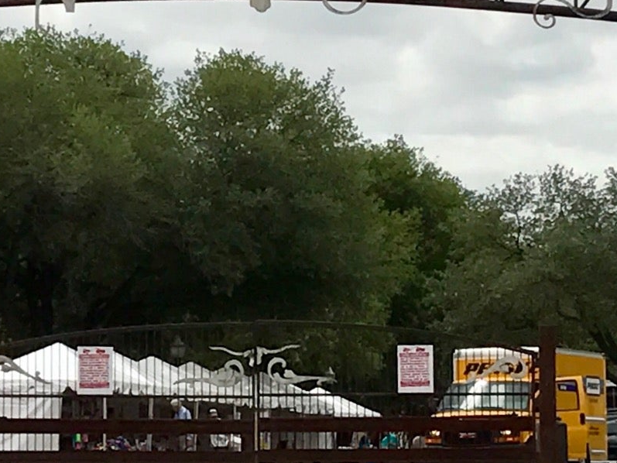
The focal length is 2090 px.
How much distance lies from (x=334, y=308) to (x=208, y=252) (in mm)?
4530

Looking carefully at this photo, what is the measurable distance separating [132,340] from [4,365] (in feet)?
50.5

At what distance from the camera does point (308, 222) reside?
144ft

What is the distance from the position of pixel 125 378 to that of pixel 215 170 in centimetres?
1670

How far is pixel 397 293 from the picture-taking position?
56204 millimetres

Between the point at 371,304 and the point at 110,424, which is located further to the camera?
the point at 371,304

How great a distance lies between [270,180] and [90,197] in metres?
4.23

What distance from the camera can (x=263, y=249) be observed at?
43563 millimetres

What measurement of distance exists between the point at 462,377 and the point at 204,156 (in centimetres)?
942

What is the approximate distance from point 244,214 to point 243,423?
19.1 meters

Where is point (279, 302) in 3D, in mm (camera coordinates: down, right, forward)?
(1505, -626, 44517)

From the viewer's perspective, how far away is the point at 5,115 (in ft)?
139

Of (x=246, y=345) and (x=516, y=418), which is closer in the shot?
(x=516, y=418)

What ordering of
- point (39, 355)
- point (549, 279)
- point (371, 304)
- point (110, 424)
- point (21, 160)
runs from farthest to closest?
point (549, 279) > point (371, 304) > point (21, 160) > point (39, 355) > point (110, 424)

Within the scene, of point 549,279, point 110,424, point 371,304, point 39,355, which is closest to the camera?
point 110,424

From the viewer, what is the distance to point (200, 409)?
28862mm

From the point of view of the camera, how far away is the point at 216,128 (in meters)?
45.1

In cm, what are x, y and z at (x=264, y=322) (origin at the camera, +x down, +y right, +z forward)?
(105, -51, 2417)

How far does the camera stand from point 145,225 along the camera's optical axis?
42.6 m

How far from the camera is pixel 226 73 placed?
4654 cm

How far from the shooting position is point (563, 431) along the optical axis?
28113 mm

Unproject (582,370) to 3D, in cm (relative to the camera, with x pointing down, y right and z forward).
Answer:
(313, 617, 4726)

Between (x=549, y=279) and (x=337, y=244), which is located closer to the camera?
(x=337, y=244)
